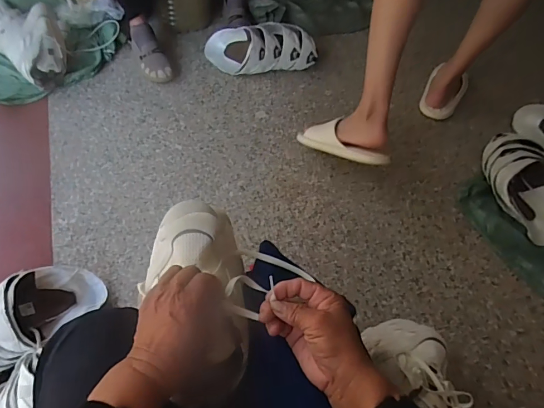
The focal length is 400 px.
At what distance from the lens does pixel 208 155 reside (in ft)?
3.73

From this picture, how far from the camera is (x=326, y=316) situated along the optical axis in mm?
388

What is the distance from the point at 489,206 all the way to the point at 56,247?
112.7 centimetres

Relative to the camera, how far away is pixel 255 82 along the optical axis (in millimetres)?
1342

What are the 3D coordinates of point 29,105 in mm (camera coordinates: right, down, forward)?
(-754, -307, 1173)

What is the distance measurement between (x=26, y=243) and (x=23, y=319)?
27.3 cm

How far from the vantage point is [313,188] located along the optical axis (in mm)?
1106

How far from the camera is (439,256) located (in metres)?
1.02

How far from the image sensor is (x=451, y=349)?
90.0 cm

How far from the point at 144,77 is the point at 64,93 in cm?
25.9

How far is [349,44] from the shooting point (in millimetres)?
1536

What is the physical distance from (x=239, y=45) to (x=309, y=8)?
41.5 cm

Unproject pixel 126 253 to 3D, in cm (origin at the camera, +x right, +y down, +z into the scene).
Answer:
(-35.4, 12.1, 93.5)

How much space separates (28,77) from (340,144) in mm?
974

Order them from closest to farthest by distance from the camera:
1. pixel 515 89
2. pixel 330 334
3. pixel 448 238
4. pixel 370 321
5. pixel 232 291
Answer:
pixel 330 334 → pixel 232 291 → pixel 370 321 → pixel 448 238 → pixel 515 89

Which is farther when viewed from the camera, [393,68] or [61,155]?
[61,155]

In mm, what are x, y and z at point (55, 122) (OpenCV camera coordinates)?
(-652, -246, 1144)

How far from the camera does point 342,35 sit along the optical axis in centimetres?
154.0

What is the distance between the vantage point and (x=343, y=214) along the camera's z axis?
1.07 metres

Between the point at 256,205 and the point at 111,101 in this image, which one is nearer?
the point at 256,205

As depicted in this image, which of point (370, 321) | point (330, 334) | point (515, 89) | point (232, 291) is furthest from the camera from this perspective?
point (515, 89)

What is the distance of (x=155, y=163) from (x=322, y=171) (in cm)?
47.6

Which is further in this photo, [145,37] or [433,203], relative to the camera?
[145,37]
